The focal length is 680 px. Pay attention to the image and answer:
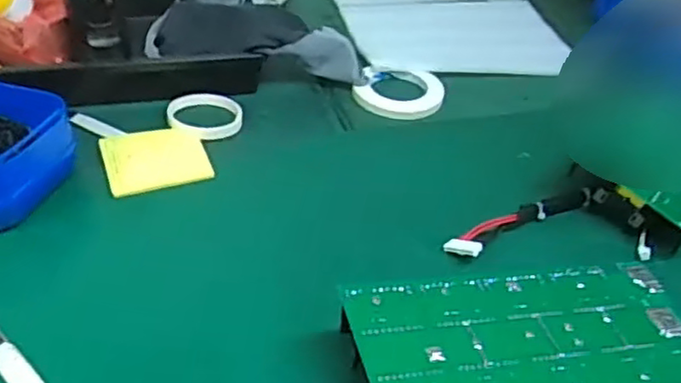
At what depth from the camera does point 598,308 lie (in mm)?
562

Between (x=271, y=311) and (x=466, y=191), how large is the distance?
262 millimetres

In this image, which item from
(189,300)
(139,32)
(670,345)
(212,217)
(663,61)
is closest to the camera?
(670,345)

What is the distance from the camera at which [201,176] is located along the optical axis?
738 millimetres

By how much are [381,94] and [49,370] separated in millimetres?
520

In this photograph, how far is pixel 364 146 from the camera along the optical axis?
0.804 metres

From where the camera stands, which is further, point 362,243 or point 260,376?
point 362,243

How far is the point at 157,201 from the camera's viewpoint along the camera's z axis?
0.711 metres

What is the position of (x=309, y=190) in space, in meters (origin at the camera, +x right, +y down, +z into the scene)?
(-0.034, -0.001, 0.735)

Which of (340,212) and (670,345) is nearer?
(670,345)

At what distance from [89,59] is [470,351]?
63.7 centimetres

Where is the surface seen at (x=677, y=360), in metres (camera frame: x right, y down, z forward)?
(0.259, 0.130, 0.525)

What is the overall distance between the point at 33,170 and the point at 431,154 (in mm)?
426

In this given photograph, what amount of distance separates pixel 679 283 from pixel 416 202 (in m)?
0.291

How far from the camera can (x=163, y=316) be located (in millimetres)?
601

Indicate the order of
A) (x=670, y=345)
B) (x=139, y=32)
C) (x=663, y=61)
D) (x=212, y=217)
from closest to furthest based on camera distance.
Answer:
(x=670, y=345) < (x=212, y=217) < (x=663, y=61) < (x=139, y=32)

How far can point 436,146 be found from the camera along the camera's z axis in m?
0.812

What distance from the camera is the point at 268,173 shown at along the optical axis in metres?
0.750

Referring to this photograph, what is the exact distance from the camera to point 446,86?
941 millimetres

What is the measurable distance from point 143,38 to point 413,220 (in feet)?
1.510

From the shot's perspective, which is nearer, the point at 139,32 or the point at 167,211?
the point at 167,211

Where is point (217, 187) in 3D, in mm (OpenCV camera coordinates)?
(-132, -4, 731)

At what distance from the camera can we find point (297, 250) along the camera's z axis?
660 millimetres
